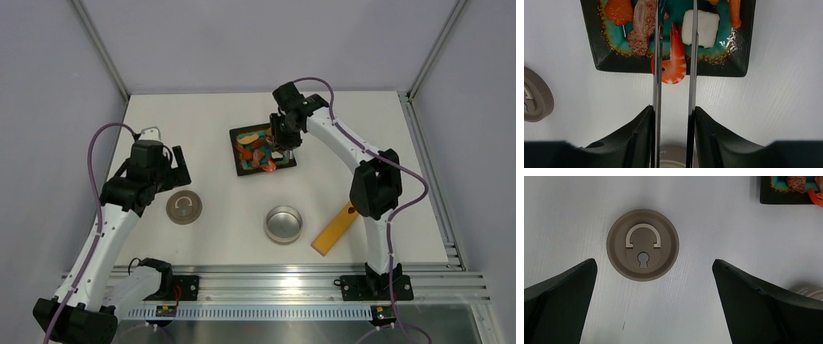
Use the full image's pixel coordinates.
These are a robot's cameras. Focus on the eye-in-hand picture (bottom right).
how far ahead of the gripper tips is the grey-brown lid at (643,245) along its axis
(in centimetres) 11.7
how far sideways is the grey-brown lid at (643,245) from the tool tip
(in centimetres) left 2.4
